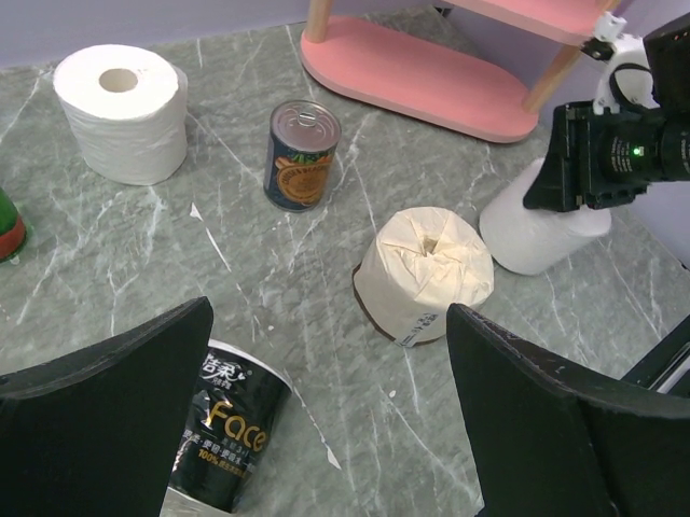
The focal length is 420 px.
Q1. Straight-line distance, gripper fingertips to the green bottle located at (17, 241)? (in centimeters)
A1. I estimate 39.9 cm.

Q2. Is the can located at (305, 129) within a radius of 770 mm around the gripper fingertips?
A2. Yes

